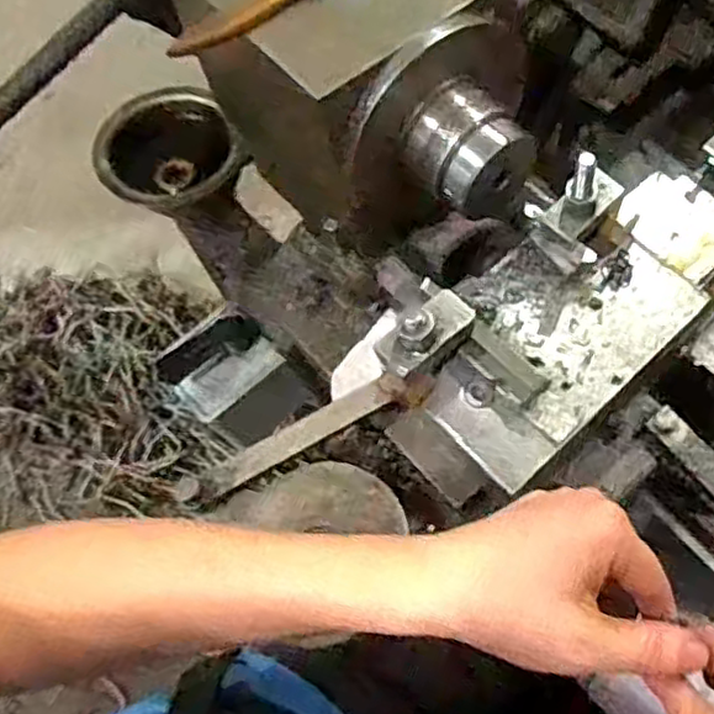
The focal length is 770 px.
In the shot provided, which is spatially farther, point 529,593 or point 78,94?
point 78,94

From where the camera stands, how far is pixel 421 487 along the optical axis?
0.497 meters

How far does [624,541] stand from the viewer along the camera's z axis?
0.999ft

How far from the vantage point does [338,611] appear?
12.82 inches

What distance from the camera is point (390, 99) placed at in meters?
0.452

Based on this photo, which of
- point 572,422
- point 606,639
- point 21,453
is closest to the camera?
point 606,639

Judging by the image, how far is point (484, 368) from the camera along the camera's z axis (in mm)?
448

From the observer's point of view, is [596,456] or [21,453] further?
[21,453]

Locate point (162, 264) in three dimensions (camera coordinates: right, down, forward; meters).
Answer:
(-0.374, -0.197, 1.702)

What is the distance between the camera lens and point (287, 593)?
13.04 inches

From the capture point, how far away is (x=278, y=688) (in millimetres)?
583

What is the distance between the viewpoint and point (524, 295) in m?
0.473

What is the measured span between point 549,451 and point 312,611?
167 millimetres

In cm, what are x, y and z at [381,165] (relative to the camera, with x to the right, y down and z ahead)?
(2.1, -12.5, 50.3)

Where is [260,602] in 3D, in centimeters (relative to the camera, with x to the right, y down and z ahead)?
(-3.3, 9.8, 33.2)

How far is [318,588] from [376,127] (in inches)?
10.69

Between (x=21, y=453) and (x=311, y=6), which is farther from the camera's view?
(x=21, y=453)

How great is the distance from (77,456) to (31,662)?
1.205 metres

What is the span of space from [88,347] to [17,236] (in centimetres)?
42.4

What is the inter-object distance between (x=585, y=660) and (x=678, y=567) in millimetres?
204

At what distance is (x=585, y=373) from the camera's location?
44.6 centimetres

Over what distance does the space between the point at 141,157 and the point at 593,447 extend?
55.9 centimetres

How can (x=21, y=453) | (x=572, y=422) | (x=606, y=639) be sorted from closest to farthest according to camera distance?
(x=606, y=639) < (x=572, y=422) < (x=21, y=453)
